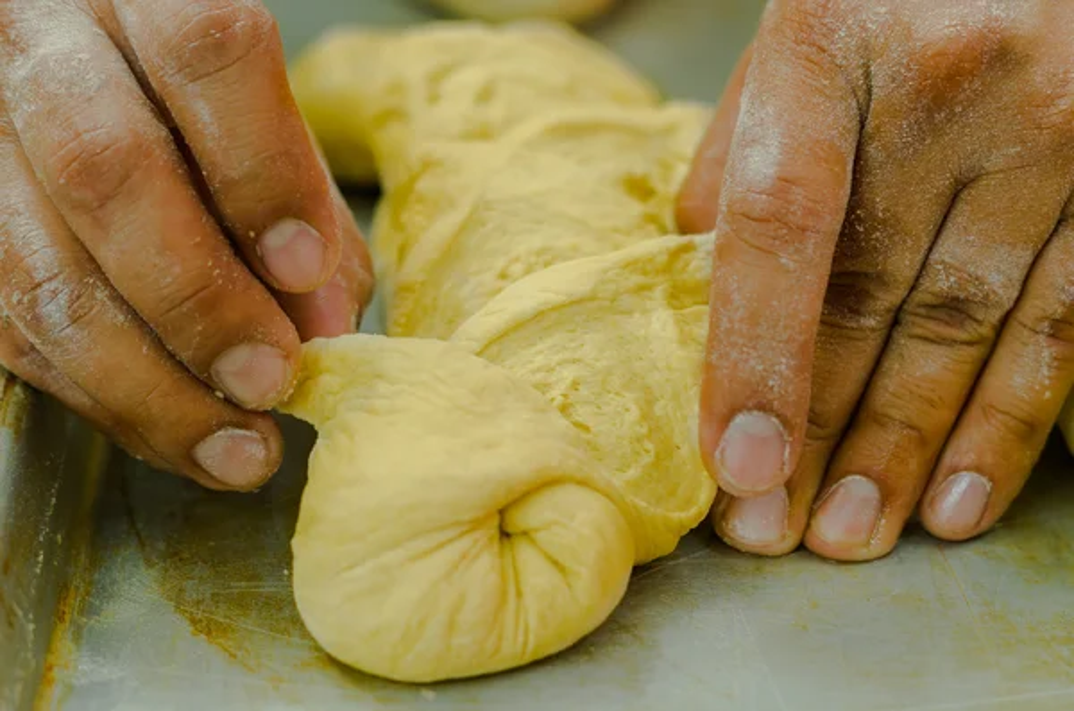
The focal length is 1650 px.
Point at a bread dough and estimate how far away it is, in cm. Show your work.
Pixel: (500, 351)
Edge pixels: (468, 674), (532, 24)
Apparent size = √((532 − 468)² + (674 − 24)²) = 653 px
Actual size ≈ 12.5 cm
Depth = focal length × actual size ÷ apparent size = 1650 × 12.5 ÷ 653 = 31.6 cm
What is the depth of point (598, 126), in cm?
39.4
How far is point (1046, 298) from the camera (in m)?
0.316
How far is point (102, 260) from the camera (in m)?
0.297
